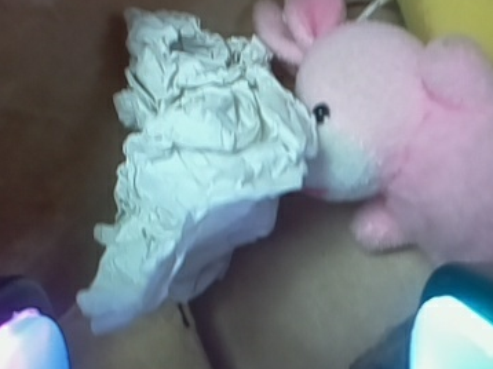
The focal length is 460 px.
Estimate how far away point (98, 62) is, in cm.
12.3
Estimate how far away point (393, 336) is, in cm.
10.2
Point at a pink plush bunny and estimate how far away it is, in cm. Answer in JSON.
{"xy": [462, 148], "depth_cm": 8.3}
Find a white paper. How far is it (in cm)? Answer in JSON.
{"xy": [198, 154], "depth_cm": 8.8}
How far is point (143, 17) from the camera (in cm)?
10.5
